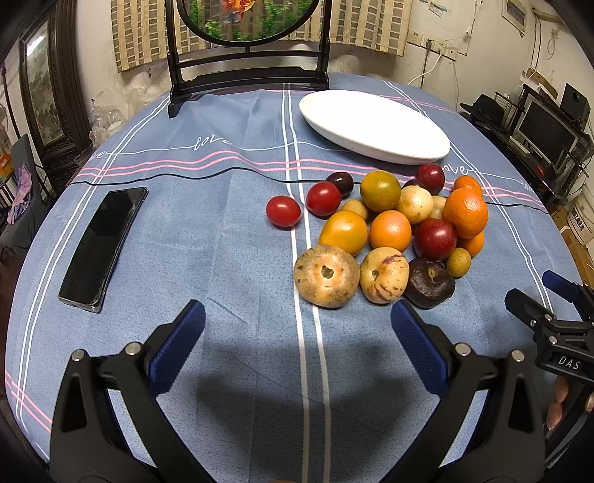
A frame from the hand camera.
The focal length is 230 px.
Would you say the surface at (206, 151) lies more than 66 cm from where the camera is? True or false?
false

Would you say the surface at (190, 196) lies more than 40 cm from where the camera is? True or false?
false

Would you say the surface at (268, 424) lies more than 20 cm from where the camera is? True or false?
false

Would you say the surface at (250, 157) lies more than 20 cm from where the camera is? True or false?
true

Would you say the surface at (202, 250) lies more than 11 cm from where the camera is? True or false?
true

